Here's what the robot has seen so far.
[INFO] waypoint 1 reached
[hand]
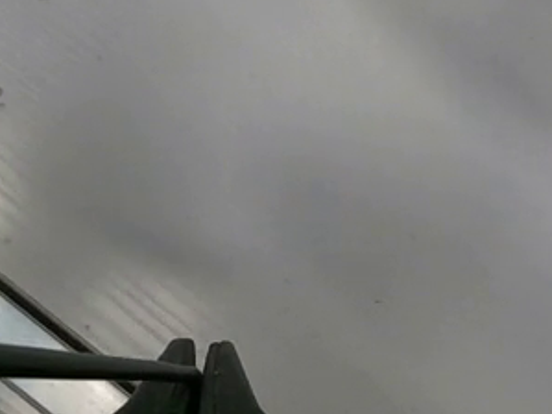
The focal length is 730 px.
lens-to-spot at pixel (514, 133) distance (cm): 26.9
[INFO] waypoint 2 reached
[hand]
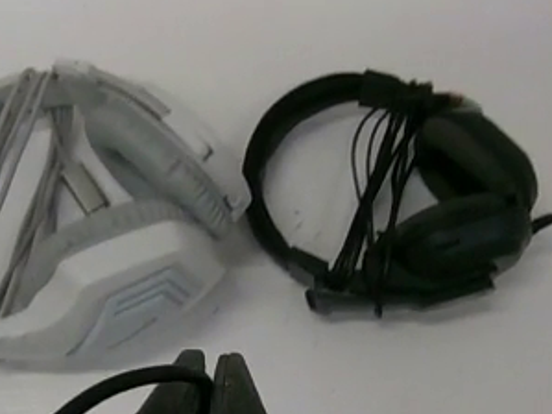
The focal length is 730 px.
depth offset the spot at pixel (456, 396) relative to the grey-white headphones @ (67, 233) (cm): 6.9
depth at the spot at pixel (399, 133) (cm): 50.8
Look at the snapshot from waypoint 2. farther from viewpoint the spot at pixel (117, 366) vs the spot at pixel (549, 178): spot at pixel (549, 178)
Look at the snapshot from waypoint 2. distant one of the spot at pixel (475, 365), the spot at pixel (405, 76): spot at pixel (405, 76)
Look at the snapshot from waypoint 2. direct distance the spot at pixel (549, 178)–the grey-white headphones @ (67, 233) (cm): 34.4
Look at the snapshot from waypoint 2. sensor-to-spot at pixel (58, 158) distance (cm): 49.4
